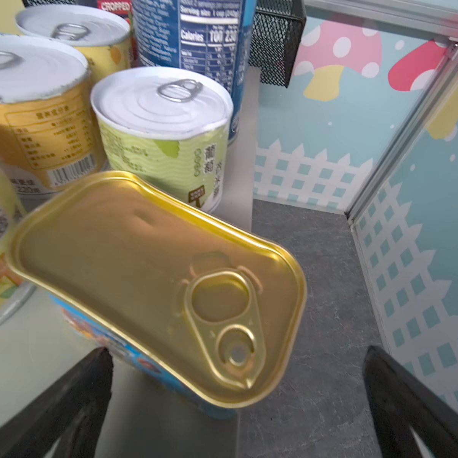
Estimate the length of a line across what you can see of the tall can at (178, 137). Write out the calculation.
Actual span ≈ 6.6 cm
Endpoints: (100, 128), (227, 144)
Span in pixels = sqrt((227 - 100)^2 + (144 - 128)^2) = 128 px
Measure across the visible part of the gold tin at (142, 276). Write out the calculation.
Actual span ≈ 10.0 cm
Endpoints: (25, 219), (291, 349)
Span in pixels = sqrt((291 - 25)^2 + (349 - 219)^2) = 296 px
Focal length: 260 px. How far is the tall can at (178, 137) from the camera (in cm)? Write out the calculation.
Depth = focal length * actual span / span in pixels = 260 * 6.6 / 128 = 13.4 cm
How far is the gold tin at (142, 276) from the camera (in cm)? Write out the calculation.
Depth = focal length * actual span / span in pixels = 260 * 10.0 / 296 = 8.8 cm
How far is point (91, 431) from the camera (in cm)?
8.3
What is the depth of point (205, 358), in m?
0.074
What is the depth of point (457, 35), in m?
0.438
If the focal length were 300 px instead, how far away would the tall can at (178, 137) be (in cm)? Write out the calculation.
Depth = focal length * actual span / span in pixels = 300 * 6.6 / 128 = 15.5 cm
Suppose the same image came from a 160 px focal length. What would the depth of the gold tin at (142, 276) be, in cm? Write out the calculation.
Depth = focal length * actual span / span in pixels = 160 * 10.0 / 296 = 5.4 cm
